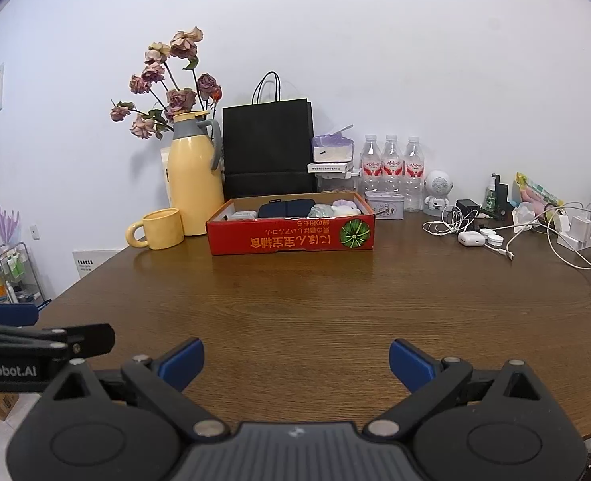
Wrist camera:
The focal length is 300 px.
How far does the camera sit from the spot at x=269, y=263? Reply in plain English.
Approximately 53.5 cm.
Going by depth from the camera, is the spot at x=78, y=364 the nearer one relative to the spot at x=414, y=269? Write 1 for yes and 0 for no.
1
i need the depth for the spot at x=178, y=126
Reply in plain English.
Roughly 65.8 cm from the viewpoint.
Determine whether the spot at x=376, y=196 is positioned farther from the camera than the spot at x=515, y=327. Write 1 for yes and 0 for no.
1
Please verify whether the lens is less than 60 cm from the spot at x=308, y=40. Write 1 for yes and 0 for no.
0
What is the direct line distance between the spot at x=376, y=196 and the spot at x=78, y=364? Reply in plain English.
~75.4 cm
